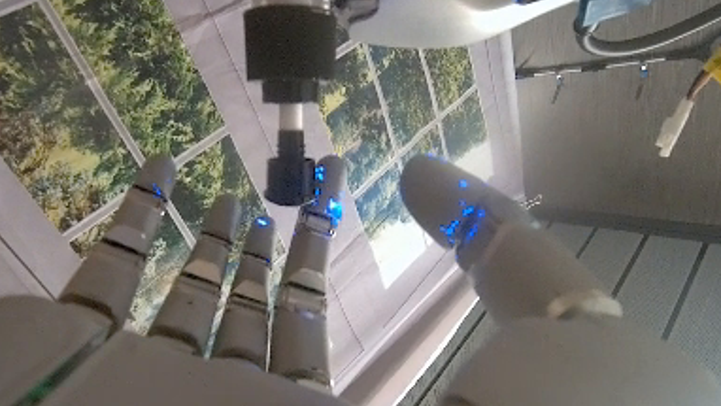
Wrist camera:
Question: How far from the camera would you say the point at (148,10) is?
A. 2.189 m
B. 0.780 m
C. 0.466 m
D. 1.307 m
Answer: C. 0.466 m

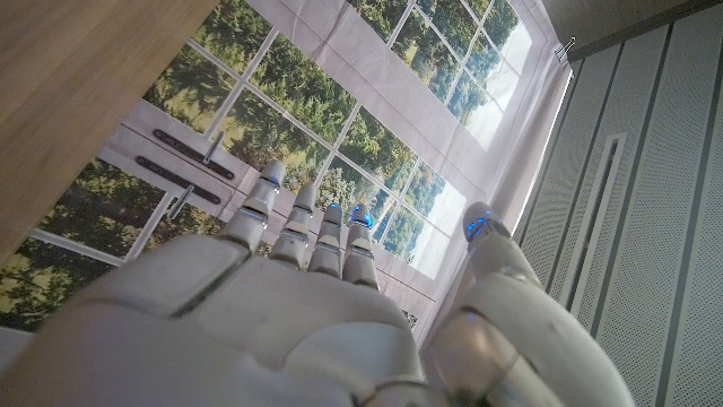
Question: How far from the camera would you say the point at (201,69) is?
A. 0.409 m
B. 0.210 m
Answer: A. 0.409 m

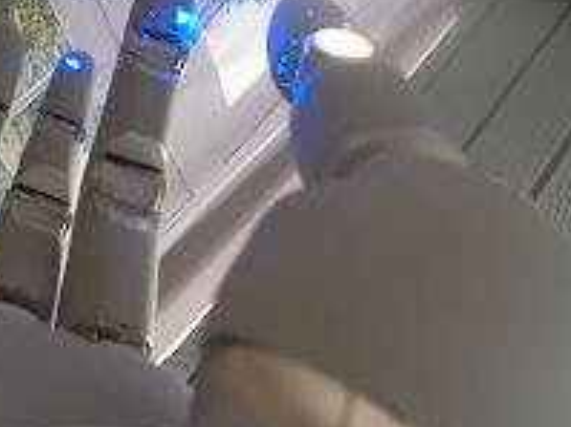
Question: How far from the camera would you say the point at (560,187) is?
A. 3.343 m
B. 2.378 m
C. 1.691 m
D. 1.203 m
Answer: C. 1.691 m

